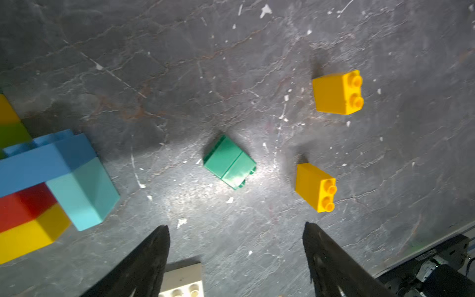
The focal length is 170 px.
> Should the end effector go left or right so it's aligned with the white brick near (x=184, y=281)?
left
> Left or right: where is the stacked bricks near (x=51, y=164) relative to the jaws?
left
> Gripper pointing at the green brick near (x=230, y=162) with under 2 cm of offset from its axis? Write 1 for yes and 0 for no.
1
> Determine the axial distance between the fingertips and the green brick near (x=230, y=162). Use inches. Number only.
2.4
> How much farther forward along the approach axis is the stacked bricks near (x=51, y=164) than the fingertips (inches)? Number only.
0.9
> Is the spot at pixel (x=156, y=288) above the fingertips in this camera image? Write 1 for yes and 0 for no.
0
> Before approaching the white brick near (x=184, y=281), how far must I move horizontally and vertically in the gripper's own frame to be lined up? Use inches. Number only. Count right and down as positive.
-2.0, 3.9
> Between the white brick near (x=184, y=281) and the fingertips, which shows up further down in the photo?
the white brick near (x=184, y=281)
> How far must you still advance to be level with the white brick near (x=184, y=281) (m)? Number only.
0.025
